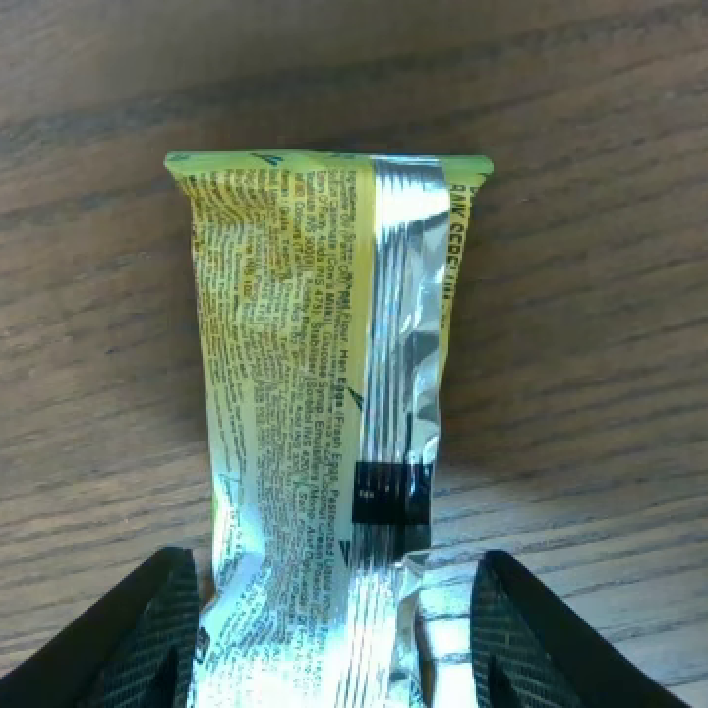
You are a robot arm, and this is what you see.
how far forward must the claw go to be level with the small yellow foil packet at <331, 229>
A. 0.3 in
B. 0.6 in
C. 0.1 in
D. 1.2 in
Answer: D
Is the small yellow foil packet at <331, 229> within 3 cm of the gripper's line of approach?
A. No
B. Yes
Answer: A
